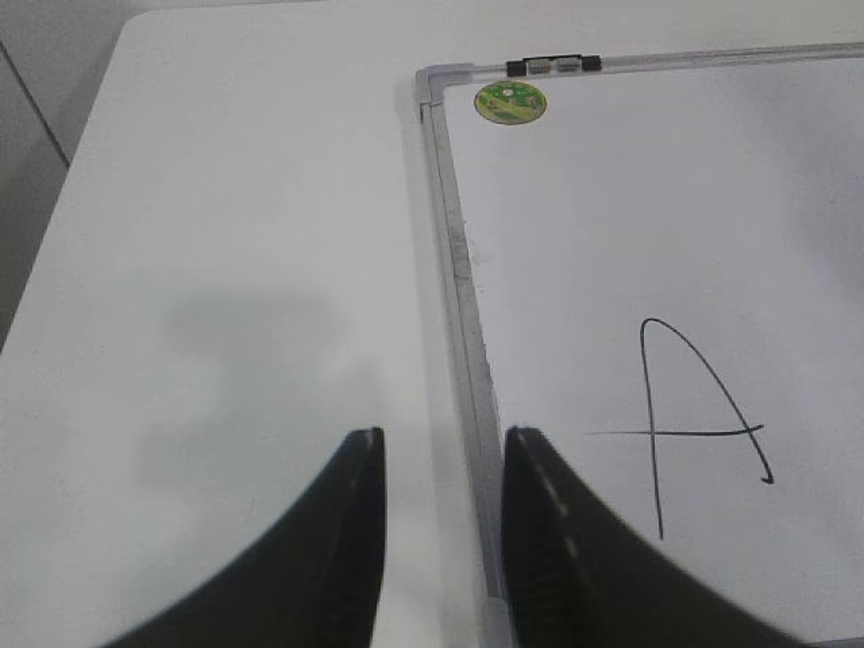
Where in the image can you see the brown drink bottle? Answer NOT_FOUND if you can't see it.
NOT_FOUND
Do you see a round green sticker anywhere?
Yes
